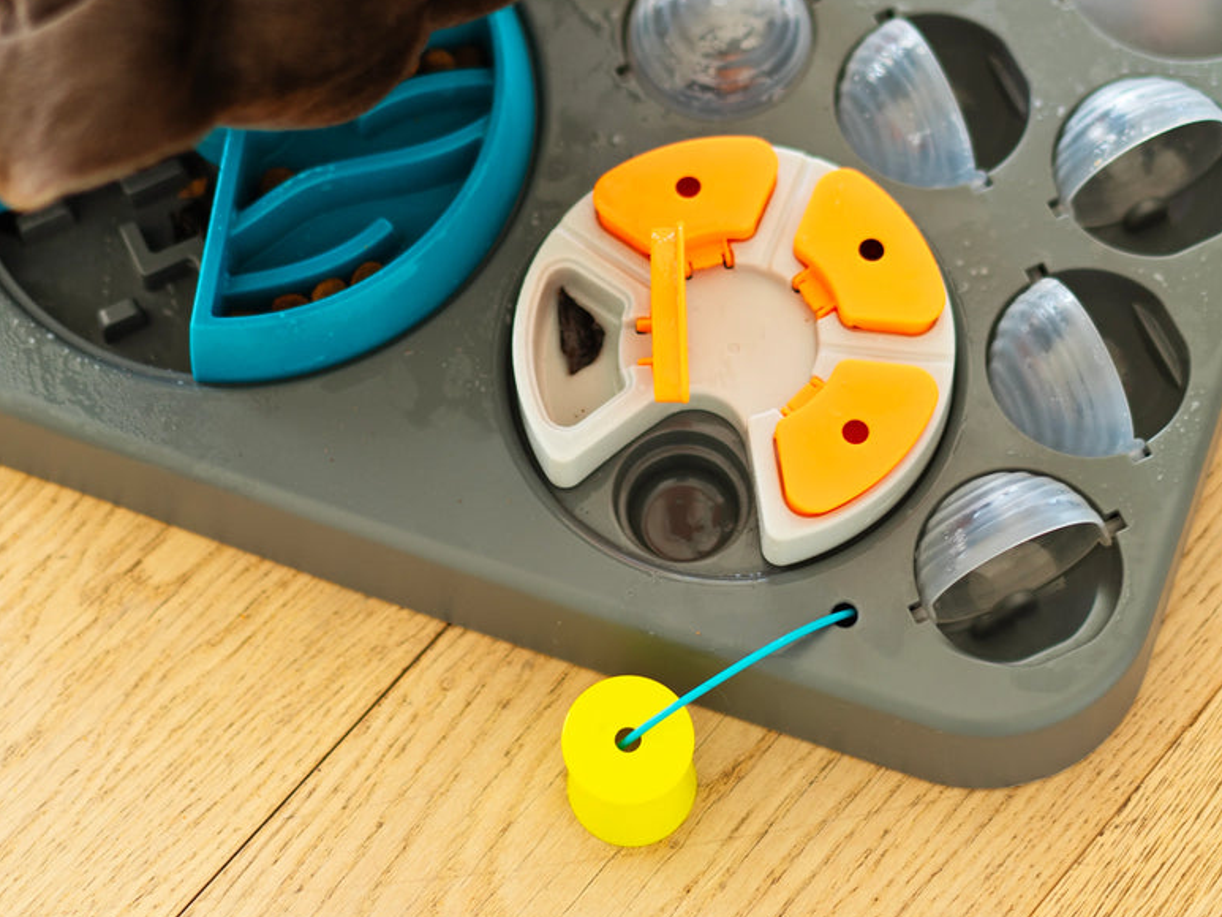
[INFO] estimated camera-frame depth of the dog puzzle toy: 84.8 cm.
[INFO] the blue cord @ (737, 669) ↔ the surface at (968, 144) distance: 16.2 cm.
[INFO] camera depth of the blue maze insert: 85.4 cm.
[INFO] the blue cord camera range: 81.2 cm.
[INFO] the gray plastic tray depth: 84.1 cm.
